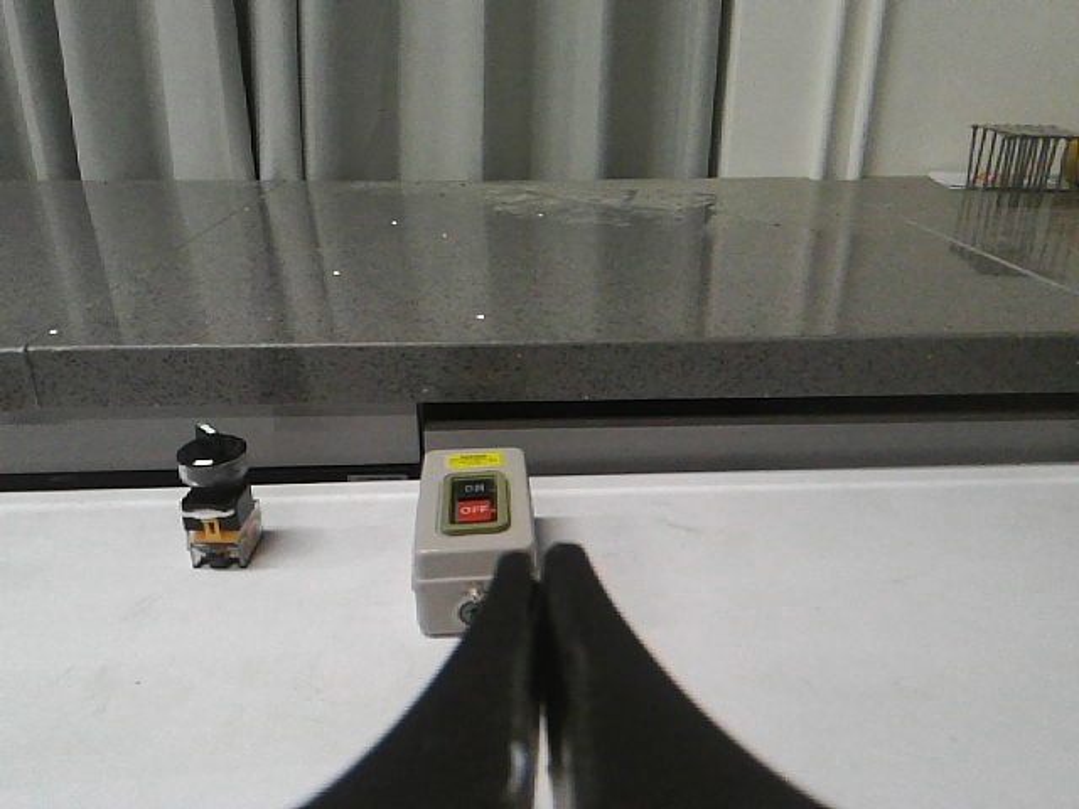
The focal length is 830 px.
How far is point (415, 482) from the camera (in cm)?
53.7
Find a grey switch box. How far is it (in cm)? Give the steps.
Position in the image: (474, 513)
Edge pixels: (415, 541), (533, 541)
Size in pixels = 533 - 415 = 118 px
True size ≈ 5.5 cm
Distance from the camera = focal length × true size / size in pixels = 830 × 5.5 / 118 = 38.7 cm
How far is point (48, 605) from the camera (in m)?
0.417
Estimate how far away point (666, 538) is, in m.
0.479
